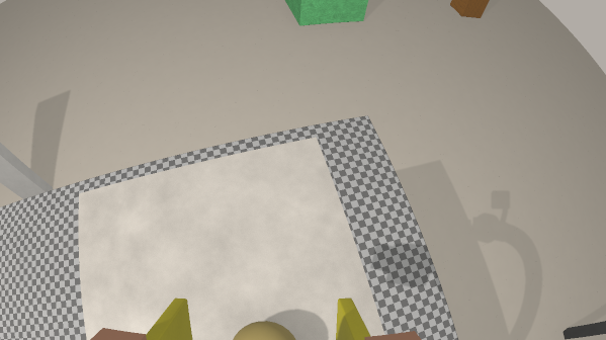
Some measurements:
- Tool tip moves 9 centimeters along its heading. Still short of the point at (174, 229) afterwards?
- yep
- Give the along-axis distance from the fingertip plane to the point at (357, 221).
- 23.4 centimeters
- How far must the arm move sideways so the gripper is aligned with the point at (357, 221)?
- right: 9.8 centimeters
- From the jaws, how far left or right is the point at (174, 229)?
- left: 11.9 centimeters
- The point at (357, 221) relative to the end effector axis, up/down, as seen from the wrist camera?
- up: 0.3 centimeters
